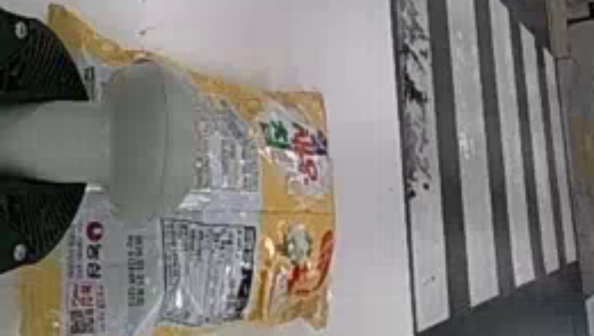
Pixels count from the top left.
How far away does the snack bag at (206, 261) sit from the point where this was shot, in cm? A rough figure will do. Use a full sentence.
In this image, the depth of the snack bag at (206, 261) is roughly 28cm.

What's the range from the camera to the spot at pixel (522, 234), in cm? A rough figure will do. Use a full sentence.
Looking through the camera, the spot at pixel (522, 234) is about 401cm away.

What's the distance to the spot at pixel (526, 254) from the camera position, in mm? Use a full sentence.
The range from the camera to the spot at pixel (526, 254) is 4072mm.

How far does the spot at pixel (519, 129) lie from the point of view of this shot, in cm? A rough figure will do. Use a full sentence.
The camera sees the spot at pixel (519, 129) at a depth of 429cm.

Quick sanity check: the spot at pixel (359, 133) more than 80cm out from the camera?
No.

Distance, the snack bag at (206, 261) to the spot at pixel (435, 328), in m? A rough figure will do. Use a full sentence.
The vector from the snack bag at (206, 261) to the spot at pixel (435, 328) has a length of 2.52m.

